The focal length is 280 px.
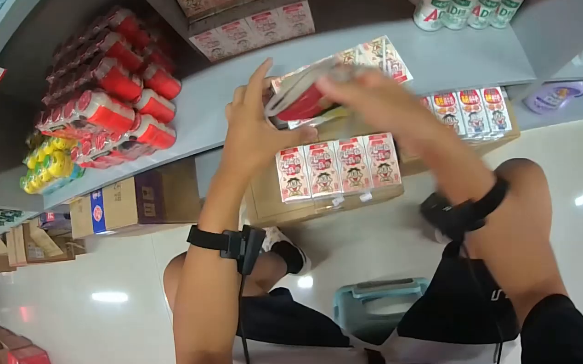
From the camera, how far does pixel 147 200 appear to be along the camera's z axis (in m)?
0.646

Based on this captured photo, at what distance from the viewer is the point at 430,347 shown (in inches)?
13.88

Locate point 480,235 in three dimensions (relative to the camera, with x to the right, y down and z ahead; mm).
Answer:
(215, 61, 266)

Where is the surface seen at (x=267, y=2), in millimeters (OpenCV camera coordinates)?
(-42, -272, 366)

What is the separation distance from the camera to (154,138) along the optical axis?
421mm

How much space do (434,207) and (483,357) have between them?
27.9 cm

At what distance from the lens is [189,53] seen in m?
0.471

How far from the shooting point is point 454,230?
314mm

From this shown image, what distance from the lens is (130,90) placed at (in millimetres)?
357

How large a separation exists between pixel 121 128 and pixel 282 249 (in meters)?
0.584

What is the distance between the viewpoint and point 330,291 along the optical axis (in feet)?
2.946

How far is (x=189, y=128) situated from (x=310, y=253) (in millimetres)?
590

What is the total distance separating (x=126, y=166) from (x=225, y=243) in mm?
322

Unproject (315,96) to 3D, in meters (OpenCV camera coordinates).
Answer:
(0.026, -0.094, 0.301)

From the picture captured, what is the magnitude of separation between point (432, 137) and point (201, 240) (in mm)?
292

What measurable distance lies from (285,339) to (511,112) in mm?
616

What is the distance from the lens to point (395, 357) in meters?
0.377

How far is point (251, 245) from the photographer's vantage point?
388mm
